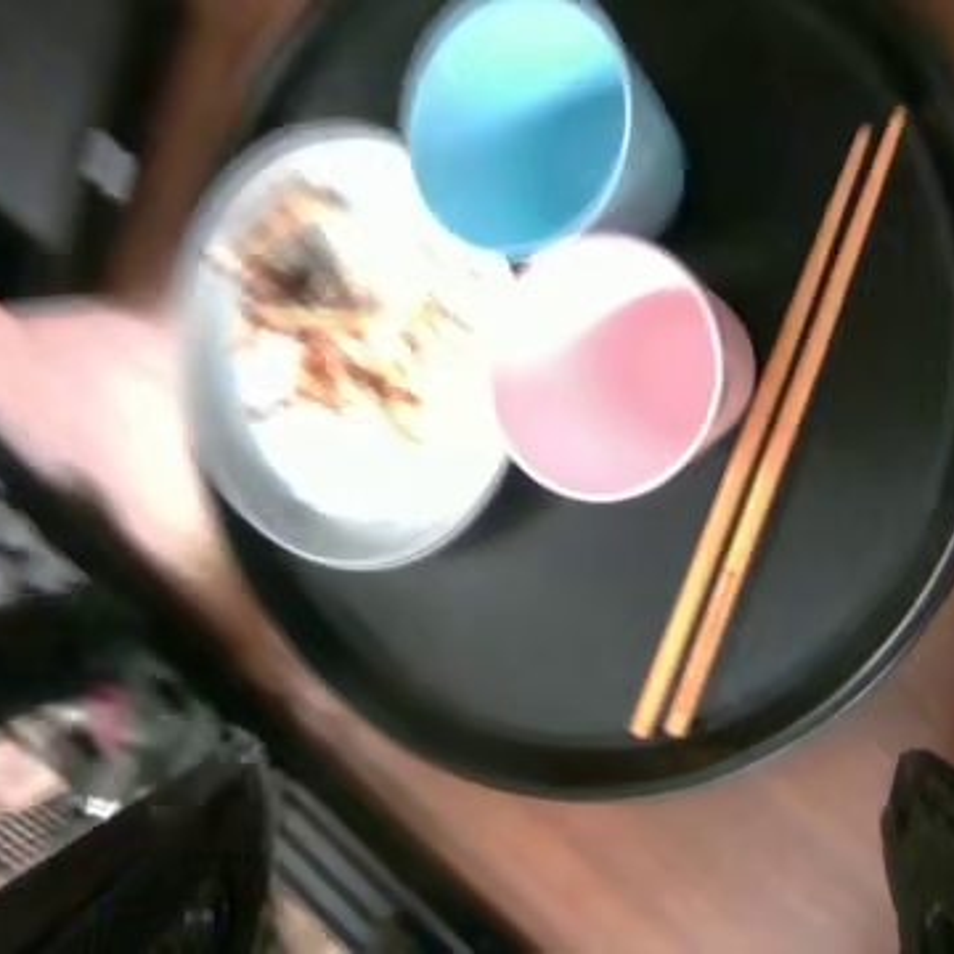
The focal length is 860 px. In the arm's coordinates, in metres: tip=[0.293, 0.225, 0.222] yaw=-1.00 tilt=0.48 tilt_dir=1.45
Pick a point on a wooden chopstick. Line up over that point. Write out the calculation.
Wooden chopstick: at (759, 502)
Spot straight below the gripper: (819, 491)
Error right in the picture: about -0.022 m
Error up in the picture: about -0.006 m
Picture right, in the arm's axes = (cos(yaw), sin(yaw)) = (cos(-1.00), sin(-1.00)) = (0.540, -0.841)
Picture up, in the arm's axes = (-sin(yaw), cos(yaw)) = (0.841, 0.540)
Move = error right * picture right + error up * picture up = -0.022 * (0.540, -0.841) + (-0.006) * (0.841, 0.540) = (-0.017, 0.015) m
Target = tip + move = (0.293, 0.225) + (-0.017, 0.015) = (0.276, 0.240) m
Distance to move = sqrt((-0.017)^2 + 0.015^2) = 0.023 m
Lined up before the move (within 0.02 m)? 0.023 >= 0.02, so no
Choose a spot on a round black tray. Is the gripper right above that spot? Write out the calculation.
Round black tray: at (483, 647)
Spot straight below the gripper: (819, 491)
Error right in the picture: about -0.143 m
Error up in the picture: about -0.080 m
Picture right, in the arm's axes = (cos(yaw), sin(yaw)) = (cos(-1.00), sin(-1.00)) = (0.540, -0.841)
Picture up, in the arm's axes = (-sin(yaw), cos(yaw)) = (0.841, 0.540)
Move = error right * picture right + error up * picture up = -0.143 * (0.540, -0.841) + (-0.080) * (0.841, 0.540) = (-0.144, 0.077) m
Target = tip + move = (0.293, 0.225) + (-0.144, 0.077) = (0.149, 0.302) m
Distance to move = sqrt((-0.144)^2 + 0.077^2) = 0.163 m
Lined up (within 0.02 m)? 0.163 >= 0.02, so no
